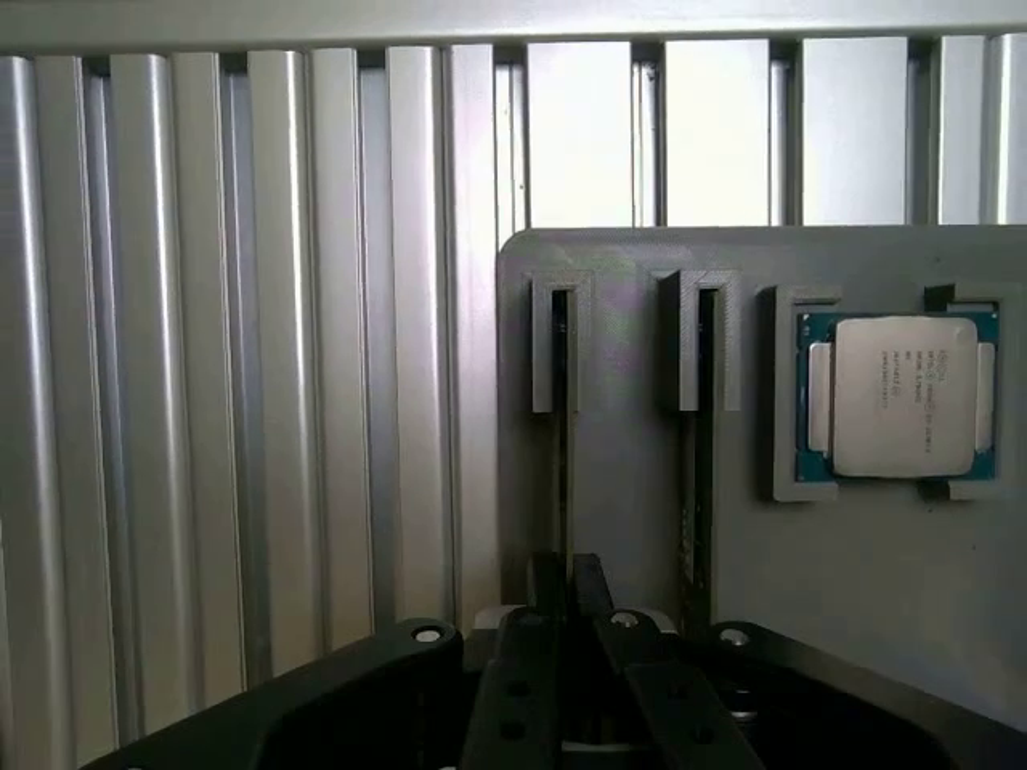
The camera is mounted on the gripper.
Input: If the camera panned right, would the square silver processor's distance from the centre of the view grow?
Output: no
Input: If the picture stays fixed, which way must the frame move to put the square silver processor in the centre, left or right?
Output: right
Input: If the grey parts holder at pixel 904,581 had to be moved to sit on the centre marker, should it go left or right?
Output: left
